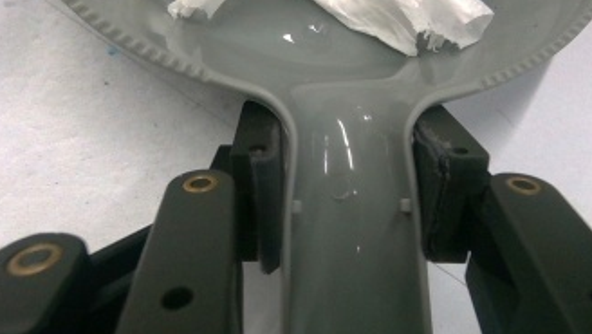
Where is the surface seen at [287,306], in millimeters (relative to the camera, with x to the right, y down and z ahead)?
(-2, 28, 80)

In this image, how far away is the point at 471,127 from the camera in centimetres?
11.6

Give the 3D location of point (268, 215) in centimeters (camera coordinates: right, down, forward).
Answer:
(-0.5, 1.0, 7.8)

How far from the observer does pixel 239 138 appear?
0.082 meters

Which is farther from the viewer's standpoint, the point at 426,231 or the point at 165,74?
the point at 165,74

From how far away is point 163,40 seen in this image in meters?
0.091

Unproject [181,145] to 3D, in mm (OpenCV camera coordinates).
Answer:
(-32, -6, 110)

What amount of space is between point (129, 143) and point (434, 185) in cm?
8.0

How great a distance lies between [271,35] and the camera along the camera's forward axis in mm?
108

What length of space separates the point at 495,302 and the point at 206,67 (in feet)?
0.244

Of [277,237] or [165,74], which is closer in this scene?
[277,237]

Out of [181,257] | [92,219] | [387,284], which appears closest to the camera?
[181,257]

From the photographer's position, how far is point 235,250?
2.40 inches

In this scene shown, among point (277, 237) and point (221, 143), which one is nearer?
point (277, 237)

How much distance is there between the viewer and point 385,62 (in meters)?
0.107

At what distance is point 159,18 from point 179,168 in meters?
0.039

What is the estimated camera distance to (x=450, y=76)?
3.84 inches

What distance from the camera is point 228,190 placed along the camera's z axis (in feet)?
0.235

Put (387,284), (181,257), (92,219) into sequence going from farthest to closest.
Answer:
1. (92,219)
2. (387,284)
3. (181,257)

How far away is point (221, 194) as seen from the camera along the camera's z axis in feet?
0.232

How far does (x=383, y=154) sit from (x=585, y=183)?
76mm

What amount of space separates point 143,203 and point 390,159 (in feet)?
0.216

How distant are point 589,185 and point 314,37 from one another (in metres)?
0.096
